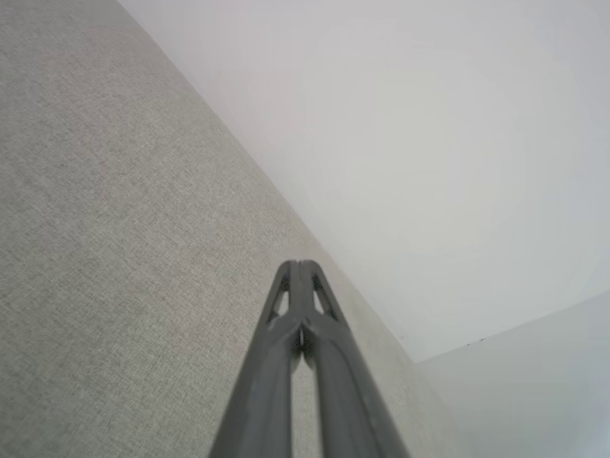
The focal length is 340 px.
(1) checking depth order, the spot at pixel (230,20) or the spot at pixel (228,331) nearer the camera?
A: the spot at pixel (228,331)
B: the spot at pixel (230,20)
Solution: A
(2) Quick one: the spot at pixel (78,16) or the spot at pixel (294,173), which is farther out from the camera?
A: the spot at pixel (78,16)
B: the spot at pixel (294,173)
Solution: B
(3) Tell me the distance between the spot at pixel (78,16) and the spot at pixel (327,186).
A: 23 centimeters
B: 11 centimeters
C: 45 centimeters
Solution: C
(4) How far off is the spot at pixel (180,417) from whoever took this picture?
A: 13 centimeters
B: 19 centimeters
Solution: B
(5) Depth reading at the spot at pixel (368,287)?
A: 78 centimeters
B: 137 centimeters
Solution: A
